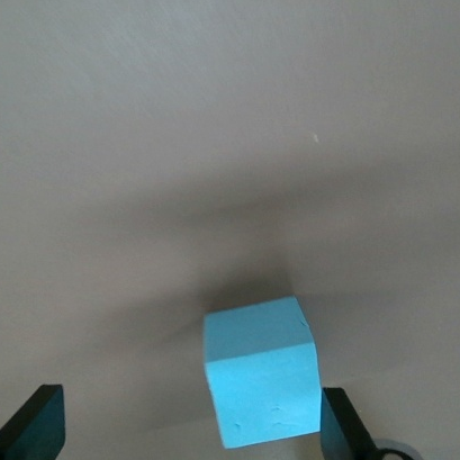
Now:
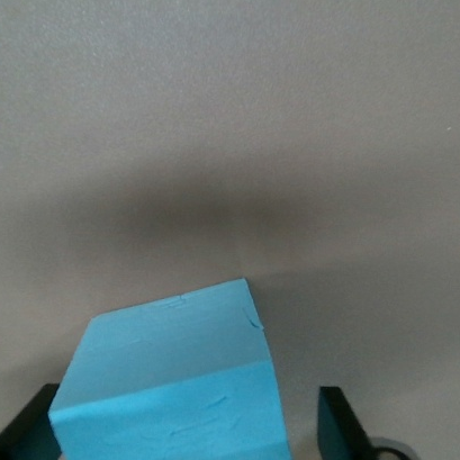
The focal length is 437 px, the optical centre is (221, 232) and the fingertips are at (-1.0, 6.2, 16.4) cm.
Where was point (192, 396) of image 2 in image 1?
[274, 359]
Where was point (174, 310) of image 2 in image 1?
[256, 314]
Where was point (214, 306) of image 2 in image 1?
[279, 312]
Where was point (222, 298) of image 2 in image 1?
[282, 308]
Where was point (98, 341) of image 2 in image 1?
[216, 329]
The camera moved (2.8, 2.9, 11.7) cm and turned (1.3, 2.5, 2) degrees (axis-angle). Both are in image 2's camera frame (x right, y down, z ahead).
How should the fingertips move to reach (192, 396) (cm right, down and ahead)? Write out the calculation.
In image 1: (274, 359)
Lens distortion: small
Corrected for the turn = (274, 359) rotated by (-1.3, -2.5, -2) degrees = (260, 368)
Disparity in x = 260 − 192 = 68 px
Pixels from centre = 260 − 221 = 39 px
Depth = (focal length × move right − pixels from centre × move ahead) / disparity = (437 × 2.8 − 39 × 11.7) / 68 = (1223.6 − 456.3) / 68 = 767.3 / 68 = 11.3 cm
Right of the camera = (x − centre x) × depth / focal length = (192 − 221) × 11.3 / 437 = -0.7 cm
Down from the camera = (y − centre y) × depth / focal length = (396 − 232) × 11.3 / 437 = 4.2 cm
Offset = (right, down, depth) − fingertips = (-0.7, 4.2, 11.3) − (-1.0, 6.2, 16.4) = (0.3, -2.0, -5.1) cm
If I closed now, would that point be between the fingertips? no
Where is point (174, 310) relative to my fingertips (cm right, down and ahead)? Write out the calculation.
In image 1: (256, 314)
Lens distortion: small
Corrected for the turn = (256, 314) rotated by (-1.3, -2.5, -2) degrees = (240, 323)
Disparity in x = 240 − 174 = 66 px
Pixels from centre = 240 − 221 = 19 px
Depth = (focal length × move right − pixels from centre × move ahead) / disparity = (437 × 2.8 − 19 × 11.7) / 66 = (1223.6 − 222.3) / 66 = 1001.3 / 66 = 15.2 cm
Right of the camera = (x − centre x) × depth / focal length = (174 − 221) × 15.2 / 437 = -1.6 cm
Down from the camera = (y − centre y) × depth / focal length = (310 − 232) × 15.2 / 437 = 2.7 cm
Offset = (right, down, depth) − fingertips = (-1.6, 2.7, 15.2) − (-1.0, 6.2, 16.4) = (-0.6, -3.5, -1.2) cm
If I closed now, would that point be between the fingertips? no
